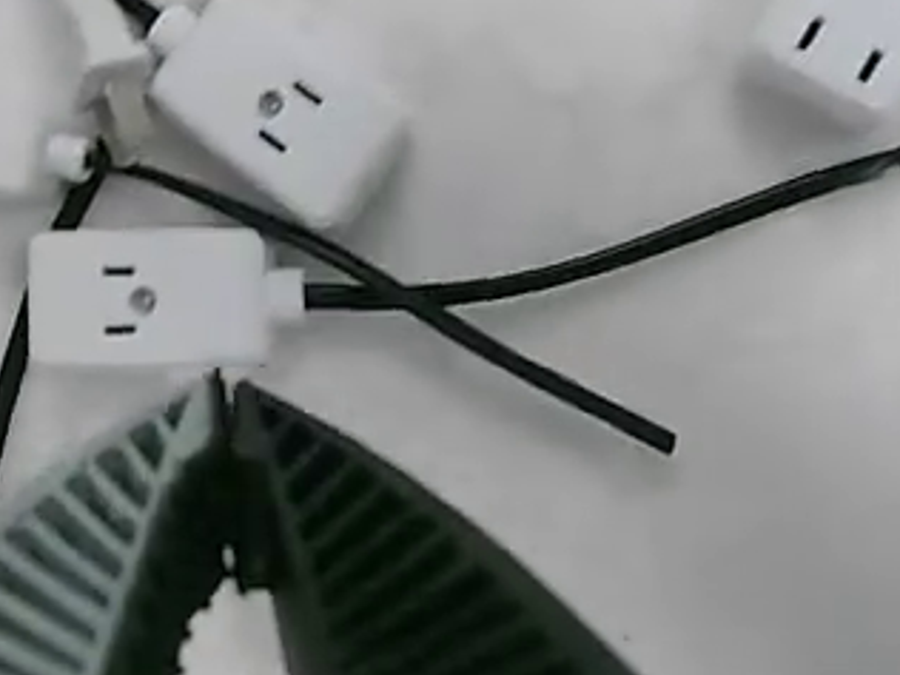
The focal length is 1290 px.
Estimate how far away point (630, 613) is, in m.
0.247
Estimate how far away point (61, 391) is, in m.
0.265
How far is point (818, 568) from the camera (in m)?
0.243
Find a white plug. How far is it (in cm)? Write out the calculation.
Position in the image: (143, 297)
Endpoints: (29, 297), (300, 297)
Apparent size = 300 − 29 = 271 px
Physical size ≈ 5.3 cm
Depth = focal length × physical size ÷ apparent size = 1290 × 5.3 ÷ 271 = 25.2 cm
